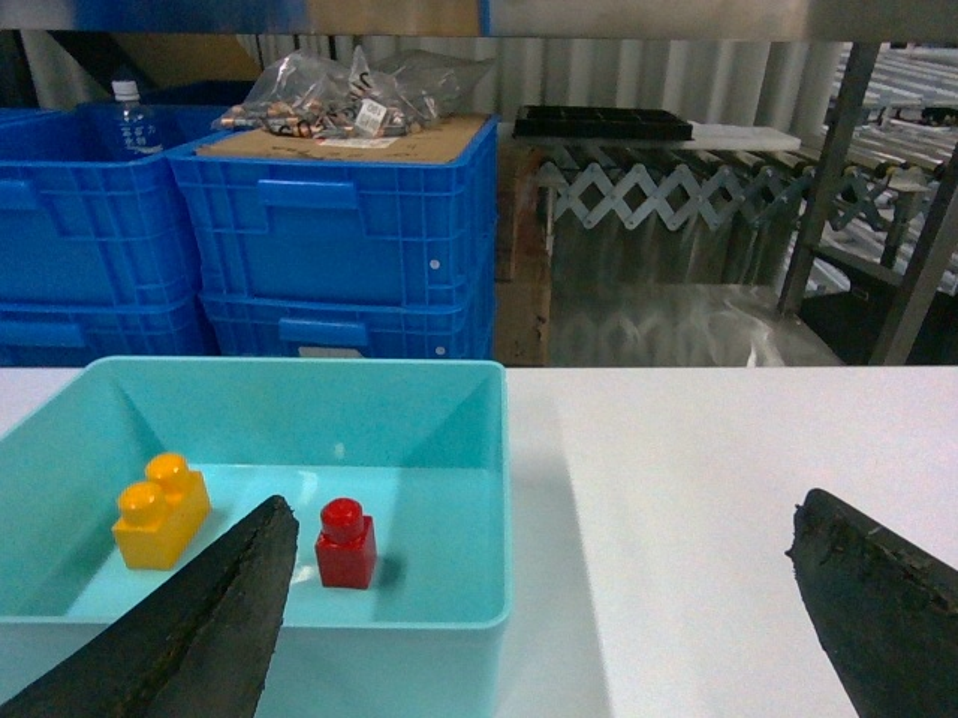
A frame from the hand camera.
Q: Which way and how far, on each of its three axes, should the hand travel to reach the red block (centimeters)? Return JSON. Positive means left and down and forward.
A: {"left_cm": 10.0, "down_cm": 20.9, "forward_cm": 19.1}
